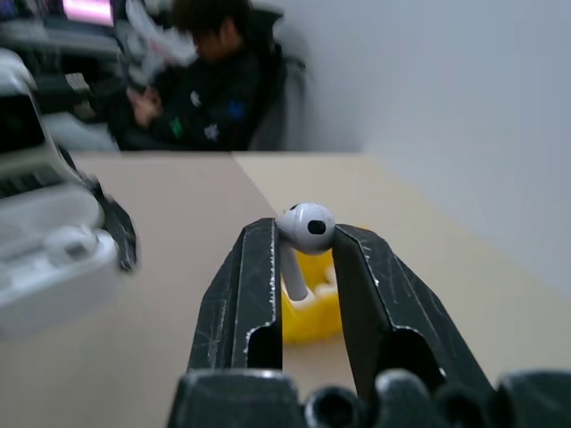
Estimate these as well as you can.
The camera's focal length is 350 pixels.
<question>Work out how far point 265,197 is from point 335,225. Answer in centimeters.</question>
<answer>56.7 cm.</answer>
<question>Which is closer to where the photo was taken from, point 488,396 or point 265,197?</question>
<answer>Point 488,396.</answer>
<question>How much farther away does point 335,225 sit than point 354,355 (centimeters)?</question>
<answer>2.2 cm.</answer>
